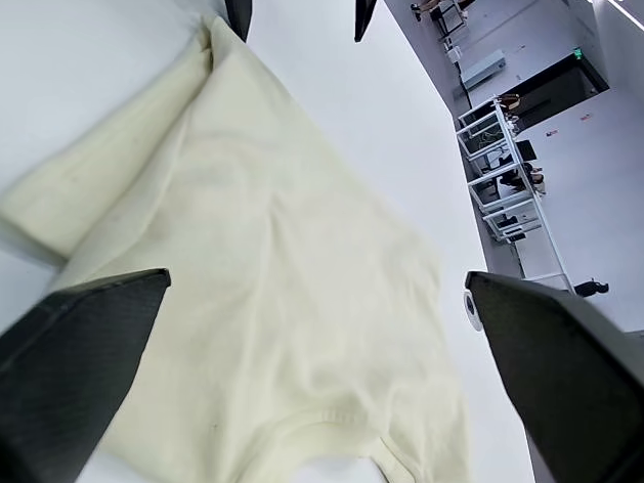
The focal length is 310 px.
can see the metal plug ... No
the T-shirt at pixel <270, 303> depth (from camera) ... 6.9 inches
